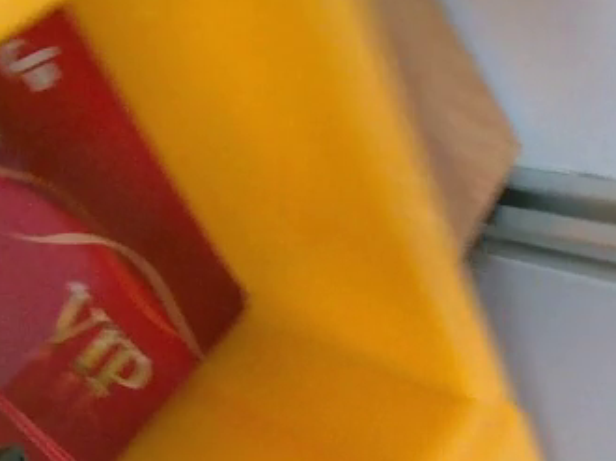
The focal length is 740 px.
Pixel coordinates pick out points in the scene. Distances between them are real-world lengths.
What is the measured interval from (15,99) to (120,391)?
0.066m

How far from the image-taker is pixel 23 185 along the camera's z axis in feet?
0.466

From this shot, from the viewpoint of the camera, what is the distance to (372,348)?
15.3cm

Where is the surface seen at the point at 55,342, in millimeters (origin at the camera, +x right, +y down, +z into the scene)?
(-51, 23, 152)

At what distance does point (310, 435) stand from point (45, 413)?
0.178 feet

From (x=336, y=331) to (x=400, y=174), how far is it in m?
0.052

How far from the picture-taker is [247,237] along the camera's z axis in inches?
6.22

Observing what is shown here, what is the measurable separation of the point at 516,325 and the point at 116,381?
17.1 cm

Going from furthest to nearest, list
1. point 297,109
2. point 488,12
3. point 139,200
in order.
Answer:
1. point 488,12
2. point 139,200
3. point 297,109

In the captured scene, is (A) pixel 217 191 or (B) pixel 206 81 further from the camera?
(A) pixel 217 191

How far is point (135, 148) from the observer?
15.8cm

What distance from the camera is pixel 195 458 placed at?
15.9 centimetres

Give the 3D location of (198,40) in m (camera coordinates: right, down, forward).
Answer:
(-0.017, -0.031, 0.120)

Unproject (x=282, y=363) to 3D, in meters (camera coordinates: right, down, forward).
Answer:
(-0.006, 0.030, 0.169)

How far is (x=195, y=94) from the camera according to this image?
13.2 cm

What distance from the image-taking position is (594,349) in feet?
0.850

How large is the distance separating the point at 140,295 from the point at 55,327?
2.0 centimetres

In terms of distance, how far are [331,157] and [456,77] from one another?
139 millimetres

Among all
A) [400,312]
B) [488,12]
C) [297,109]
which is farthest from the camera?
[488,12]

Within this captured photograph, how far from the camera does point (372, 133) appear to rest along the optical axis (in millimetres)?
112

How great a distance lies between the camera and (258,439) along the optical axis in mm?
156

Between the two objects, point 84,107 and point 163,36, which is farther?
point 84,107
